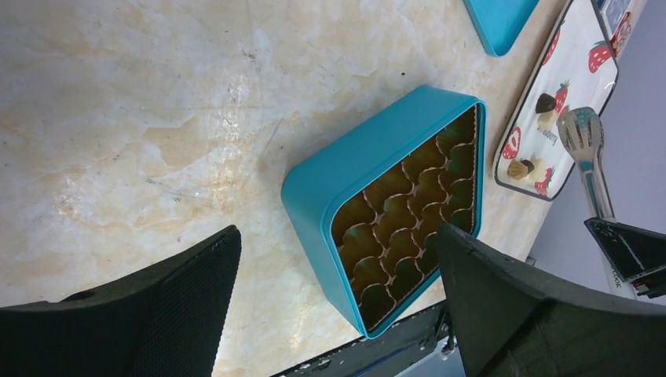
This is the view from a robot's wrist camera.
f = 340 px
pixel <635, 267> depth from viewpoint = 37.7 cm
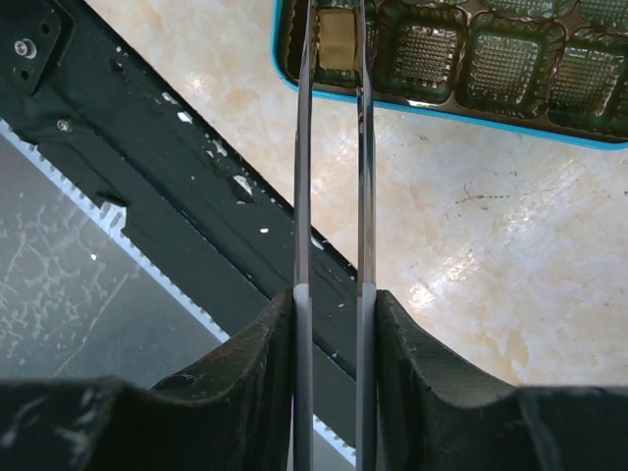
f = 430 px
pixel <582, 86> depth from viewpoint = 21.3 cm
